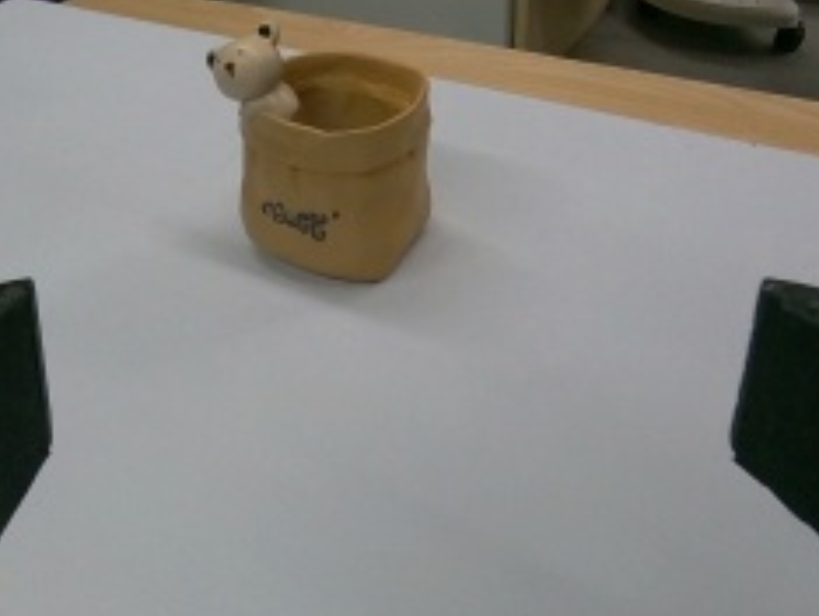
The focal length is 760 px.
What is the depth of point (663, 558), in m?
0.221
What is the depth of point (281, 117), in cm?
29.9
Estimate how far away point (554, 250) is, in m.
0.334
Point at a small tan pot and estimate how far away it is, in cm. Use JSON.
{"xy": [334, 190], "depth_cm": 29.9}
